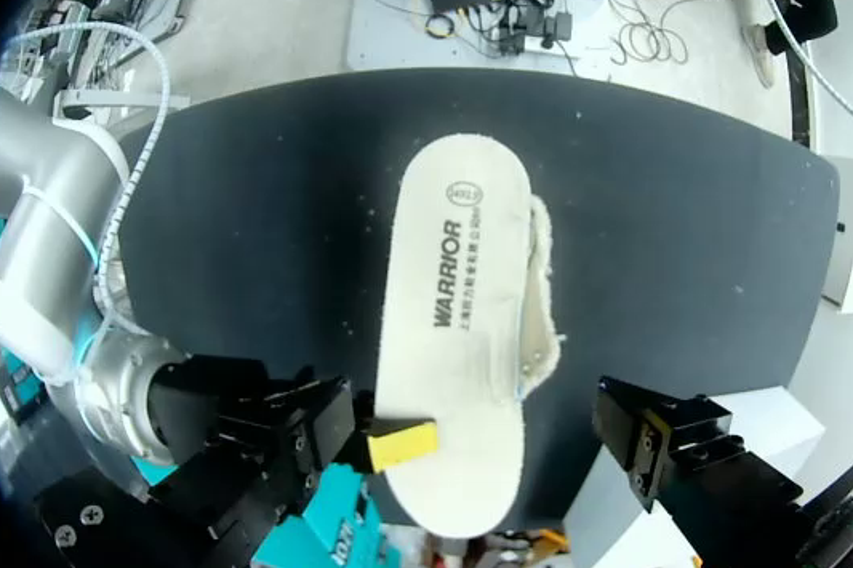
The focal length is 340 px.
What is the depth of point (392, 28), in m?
0.797
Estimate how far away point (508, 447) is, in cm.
17.2
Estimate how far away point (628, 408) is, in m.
0.082
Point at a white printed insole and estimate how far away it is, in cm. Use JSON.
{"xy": [460, 234], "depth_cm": 16.1}
